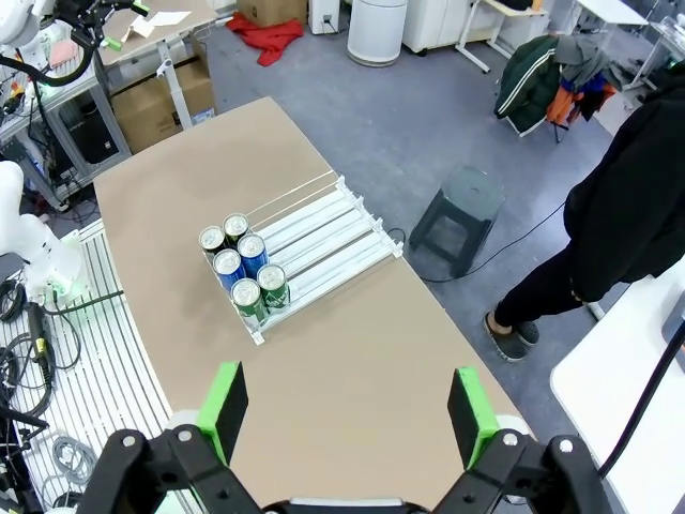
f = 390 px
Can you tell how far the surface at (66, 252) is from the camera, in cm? 88.1 cm.
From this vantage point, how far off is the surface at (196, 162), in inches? 38.1 in.
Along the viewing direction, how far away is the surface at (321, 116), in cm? 228.3 cm.
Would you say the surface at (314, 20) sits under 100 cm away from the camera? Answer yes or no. No.
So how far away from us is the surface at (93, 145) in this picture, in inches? 71.0 in.
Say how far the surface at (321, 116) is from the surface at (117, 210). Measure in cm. 167.0 cm.
